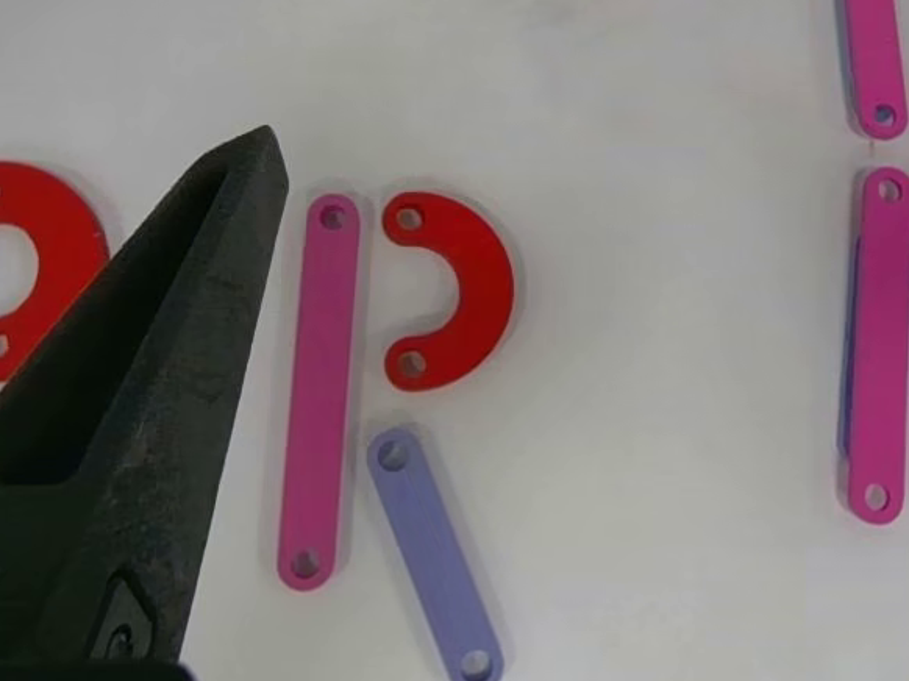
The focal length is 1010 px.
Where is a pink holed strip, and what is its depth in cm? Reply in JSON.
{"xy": [325, 328], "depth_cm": 33.7}
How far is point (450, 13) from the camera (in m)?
0.384
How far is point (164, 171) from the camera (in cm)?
34.8
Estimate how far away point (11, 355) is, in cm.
31.9
